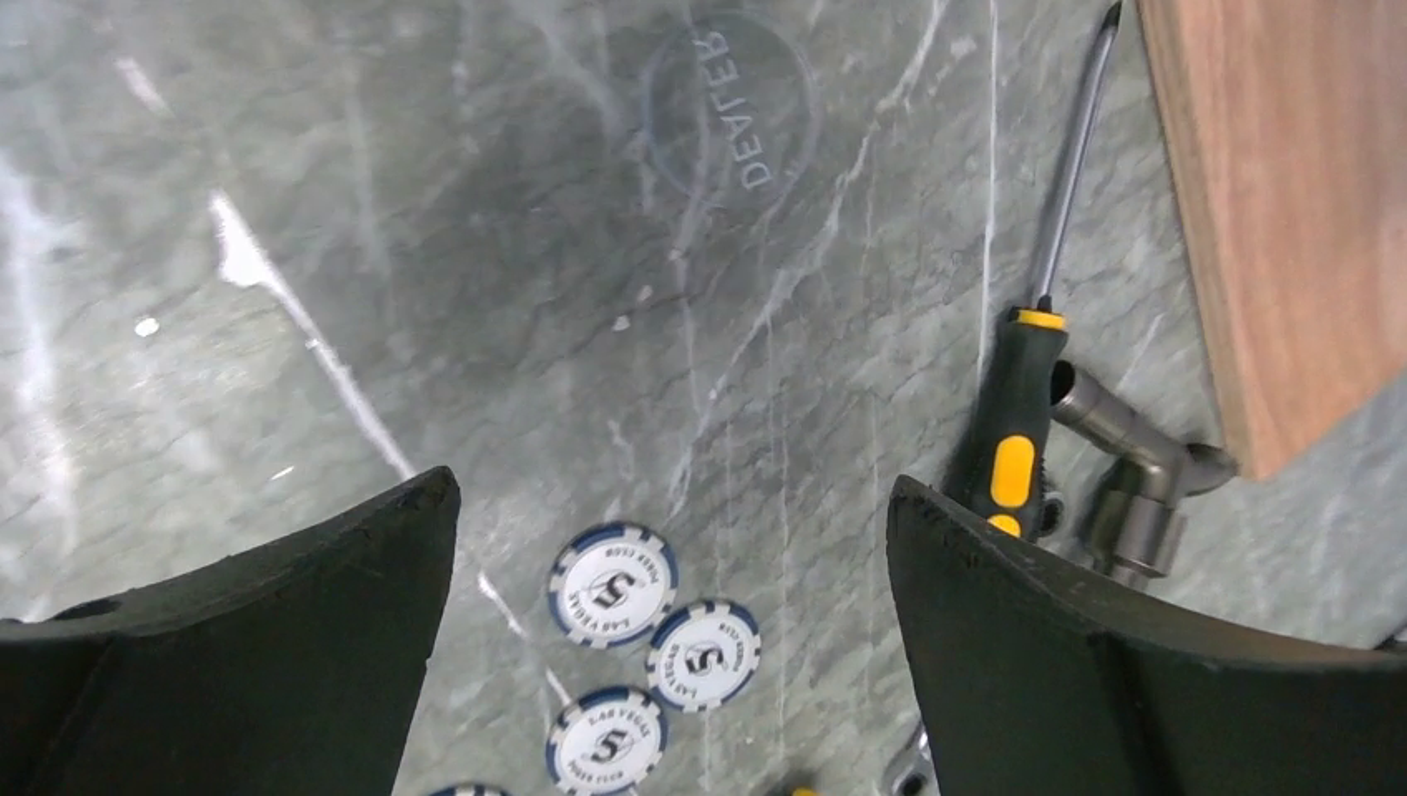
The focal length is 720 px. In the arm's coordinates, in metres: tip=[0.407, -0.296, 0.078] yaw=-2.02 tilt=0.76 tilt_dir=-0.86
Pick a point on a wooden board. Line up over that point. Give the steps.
Wooden board: pixel (1278, 199)
Going straight down, the gripper lands at: (604, 421)
Offset right in the image ≈ 0.246 m
Offset up in the image ≈ 0.071 m
Image right, in the arm's axes = (cos(yaw), sin(yaw)) = (cos(-2.02), sin(-2.02)) = (-0.434, -0.901)
Image up, in the arm's axes = (-sin(yaw), cos(yaw)) = (0.901, -0.434)
Move = offset right × image right + offset up × image up = 0.246 × (-0.434, -0.901) + 0.071 × (0.901, -0.434) = (-0.043, -0.252) m
Target = tip + move = (0.407, -0.296) + (-0.043, -0.252) = (0.364, -0.548) m
Distance to move = √((-0.043)² + (-0.252)²) = 0.256 m
Lined up to begin with (within 0.02 m)? 0.256 ≥ 0.02, so no
